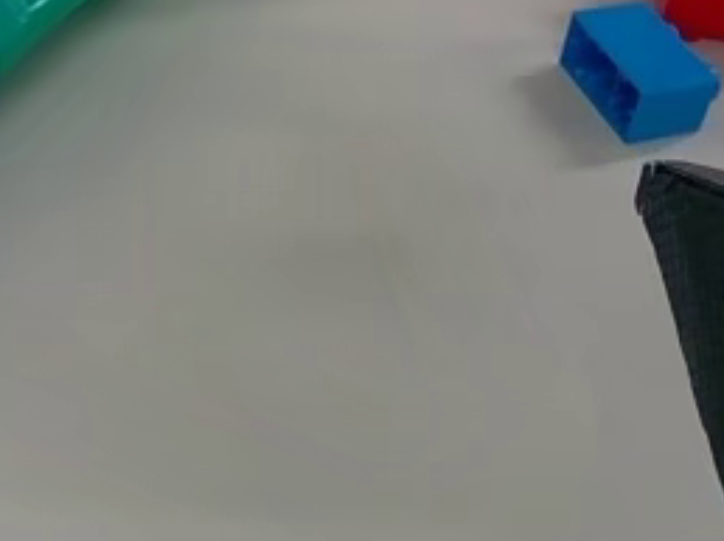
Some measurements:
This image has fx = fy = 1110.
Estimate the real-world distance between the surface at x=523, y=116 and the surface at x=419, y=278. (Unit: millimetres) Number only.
58

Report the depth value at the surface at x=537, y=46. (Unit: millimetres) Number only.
280

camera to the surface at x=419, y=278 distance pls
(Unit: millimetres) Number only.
226

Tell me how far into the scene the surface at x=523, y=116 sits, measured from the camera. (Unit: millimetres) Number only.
262

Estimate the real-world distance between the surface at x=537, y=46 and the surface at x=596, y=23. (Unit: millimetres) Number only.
21

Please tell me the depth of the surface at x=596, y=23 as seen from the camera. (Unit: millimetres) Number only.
262

